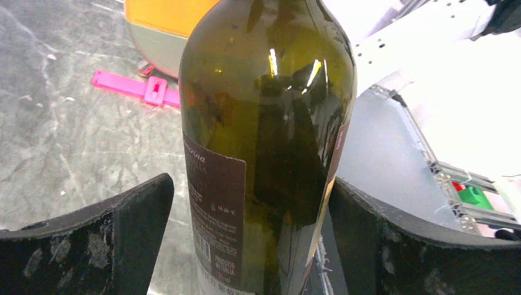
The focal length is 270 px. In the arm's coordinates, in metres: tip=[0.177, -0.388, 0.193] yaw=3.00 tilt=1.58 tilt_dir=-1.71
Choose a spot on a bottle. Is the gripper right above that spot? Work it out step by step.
Bottle: pixel (268, 70)
Spot straight below the gripper: (177, 266)
Error right in the image ≈ -0.026 m, ignoring height (the point only appears right of the landing spot because of the viewpoint)
Error up in the image ≈ -0.010 m, ignoring height (the point only appears above the landing spot because of the viewpoint)
Image right, in the arm's axes = (cos(yaw), sin(yaw)) = (cos(3.00), sin(3.00)) = (-0.990, 0.141)
Image up, in the arm's axes = (-sin(yaw), cos(yaw)) = (-0.141, -0.990)
Move = error right × image right + error up × image up = -0.026 × (-0.990, 0.141) + (-0.010) × (-0.141, -0.990) = (0.027, 0.006) m
Target = tip + move = (0.177, -0.388) + (0.027, 0.006) = (0.204, -0.382) m
Distance to move = √(0.027² + 0.006²) = 0.028 m
Lined up (within 0.02 m)? 0.028 ≥ 0.02, so no
